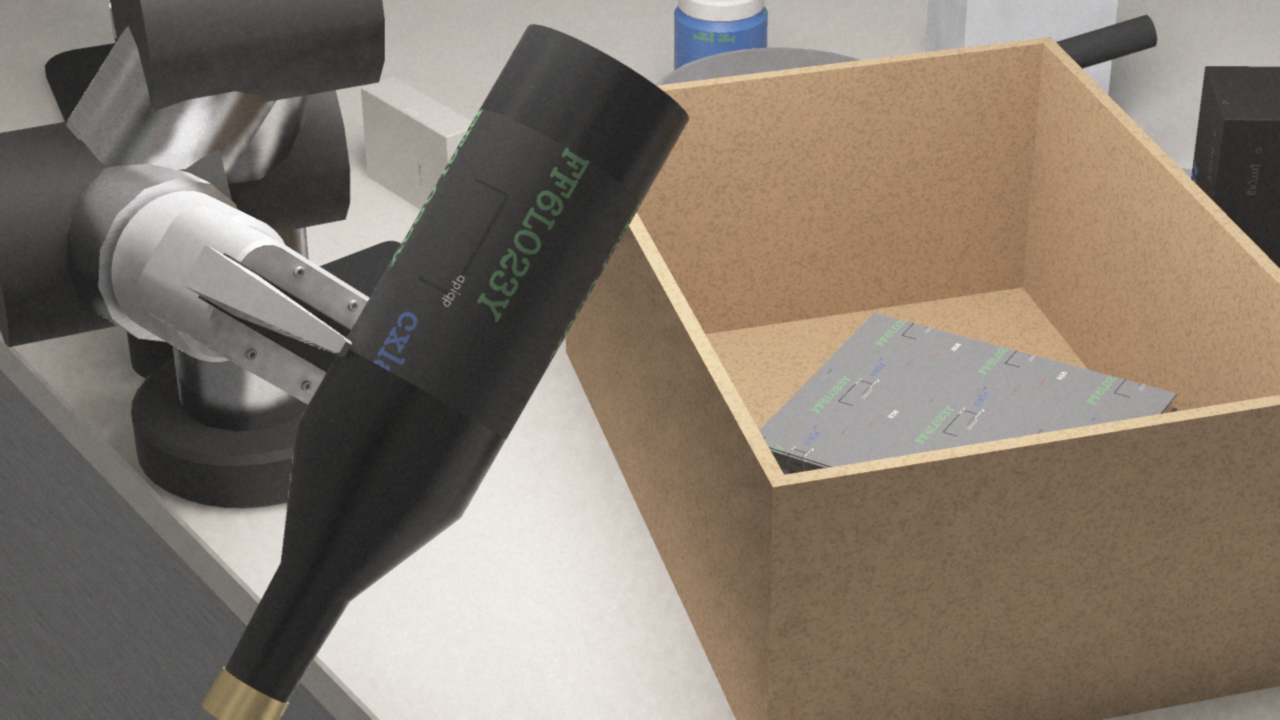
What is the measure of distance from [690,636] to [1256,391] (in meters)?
0.314

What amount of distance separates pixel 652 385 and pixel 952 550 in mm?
218

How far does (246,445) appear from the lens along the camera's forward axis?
133.6 centimetres

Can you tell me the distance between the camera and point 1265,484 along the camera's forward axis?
1.138m

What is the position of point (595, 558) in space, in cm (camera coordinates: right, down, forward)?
(-2.4, 10.6, 130.4)

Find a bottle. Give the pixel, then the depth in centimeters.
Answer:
[453, 342], 95.1 centimeters

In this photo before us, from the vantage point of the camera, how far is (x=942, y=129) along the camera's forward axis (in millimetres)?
1461

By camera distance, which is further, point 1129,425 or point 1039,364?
point 1039,364

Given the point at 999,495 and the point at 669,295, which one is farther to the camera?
the point at 669,295

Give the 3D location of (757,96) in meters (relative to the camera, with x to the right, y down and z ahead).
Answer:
(0.068, -0.152, 1.416)

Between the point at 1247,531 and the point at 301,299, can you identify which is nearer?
the point at 301,299

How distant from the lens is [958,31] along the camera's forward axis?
1684 millimetres

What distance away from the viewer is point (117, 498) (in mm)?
2694

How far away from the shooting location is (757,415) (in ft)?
4.643

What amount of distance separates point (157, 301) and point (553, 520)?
0.346 m

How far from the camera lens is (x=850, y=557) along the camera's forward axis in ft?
3.592

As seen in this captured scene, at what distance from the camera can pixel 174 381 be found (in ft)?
4.566

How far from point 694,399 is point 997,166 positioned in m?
0.384
